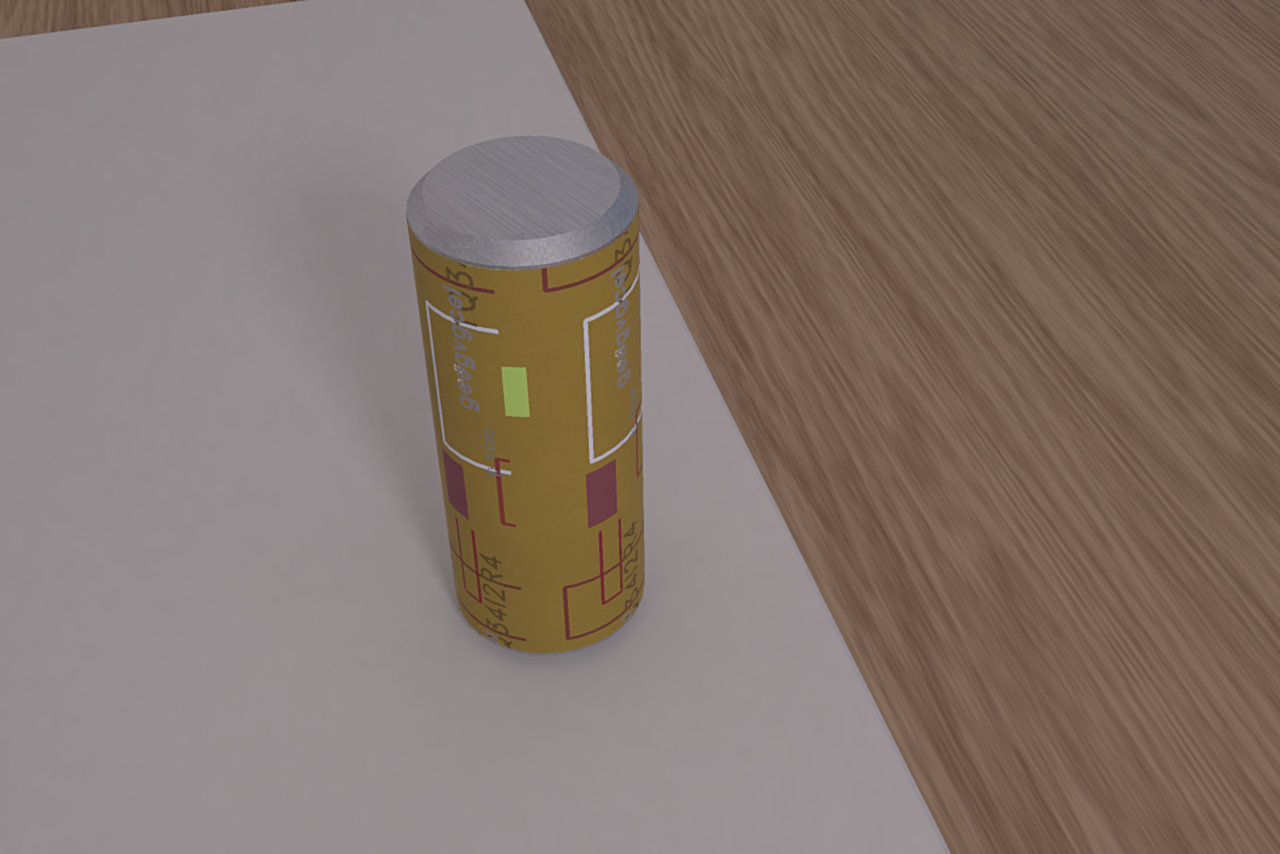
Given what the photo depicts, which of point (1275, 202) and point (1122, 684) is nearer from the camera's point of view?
point (1122, 684)

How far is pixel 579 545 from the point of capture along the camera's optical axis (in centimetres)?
38.8

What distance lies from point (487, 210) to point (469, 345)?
0.031 m

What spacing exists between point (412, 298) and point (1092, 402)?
1.072 metres

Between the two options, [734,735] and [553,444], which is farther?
[734,735]

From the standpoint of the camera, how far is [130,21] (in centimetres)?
214.5

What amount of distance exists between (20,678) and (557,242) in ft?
0.660

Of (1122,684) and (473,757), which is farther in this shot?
(1122,684)

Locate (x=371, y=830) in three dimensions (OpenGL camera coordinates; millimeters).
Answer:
(-66, -99, -375)

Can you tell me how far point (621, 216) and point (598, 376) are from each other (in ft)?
0.127

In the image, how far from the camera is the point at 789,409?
1481mm

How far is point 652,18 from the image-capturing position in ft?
6.989

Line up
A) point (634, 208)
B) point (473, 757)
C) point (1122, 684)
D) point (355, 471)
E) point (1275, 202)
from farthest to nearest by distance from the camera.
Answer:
point (1275, 202), point (1122, 684), point (355, 471), point (473, 757), point (634, 208)

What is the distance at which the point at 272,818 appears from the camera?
0.378 m

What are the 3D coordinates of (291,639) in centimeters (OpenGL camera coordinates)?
(-9.6, -5.9, -42.3)

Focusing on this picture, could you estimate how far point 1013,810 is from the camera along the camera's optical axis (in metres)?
1.127

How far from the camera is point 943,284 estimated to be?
1636 millimetres

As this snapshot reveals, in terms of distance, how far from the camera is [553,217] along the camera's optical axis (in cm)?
33.8

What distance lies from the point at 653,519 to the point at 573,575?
0.068 metres

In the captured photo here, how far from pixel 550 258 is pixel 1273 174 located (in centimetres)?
167.1

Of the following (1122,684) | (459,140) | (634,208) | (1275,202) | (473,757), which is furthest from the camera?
(1275,202)

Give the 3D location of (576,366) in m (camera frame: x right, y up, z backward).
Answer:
(-0.015, 0.014, -0.352)

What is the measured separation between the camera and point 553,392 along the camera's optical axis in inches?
13.94
